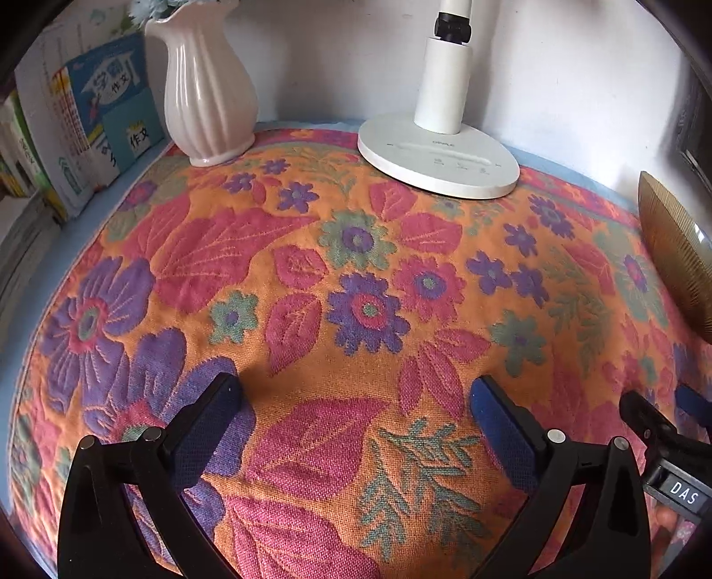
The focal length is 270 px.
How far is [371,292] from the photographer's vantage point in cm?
13.5

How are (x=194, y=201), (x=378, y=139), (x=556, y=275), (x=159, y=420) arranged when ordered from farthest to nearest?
(x=378, y=139)
(x=194, y=201)
(x=556, y=275)
(x=159, y=420)

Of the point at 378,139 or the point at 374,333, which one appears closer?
the point at 374,333

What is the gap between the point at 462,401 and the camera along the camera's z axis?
0.341 feet

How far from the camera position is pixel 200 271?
13.8cm

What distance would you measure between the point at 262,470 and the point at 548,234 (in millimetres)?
236

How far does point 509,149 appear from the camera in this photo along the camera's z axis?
0.885ft

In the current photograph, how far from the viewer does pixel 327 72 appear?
250 mm

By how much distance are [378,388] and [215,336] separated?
0.259 feet

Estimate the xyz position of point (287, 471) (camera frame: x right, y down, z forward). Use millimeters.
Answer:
(-25, 66, 87)

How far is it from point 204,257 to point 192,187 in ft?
0.311

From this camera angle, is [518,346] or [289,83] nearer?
[518,346]

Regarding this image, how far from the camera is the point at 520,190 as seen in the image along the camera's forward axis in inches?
7.92

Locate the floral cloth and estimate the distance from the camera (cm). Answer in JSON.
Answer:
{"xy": [356, 276], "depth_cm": 13.9}

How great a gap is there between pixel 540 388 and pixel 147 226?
274 millimetres

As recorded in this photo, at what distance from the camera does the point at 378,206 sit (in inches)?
6.84

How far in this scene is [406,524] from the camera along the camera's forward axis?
7.5cm

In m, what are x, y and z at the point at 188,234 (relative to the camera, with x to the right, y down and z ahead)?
(-0.109, -0.042, 0.156)
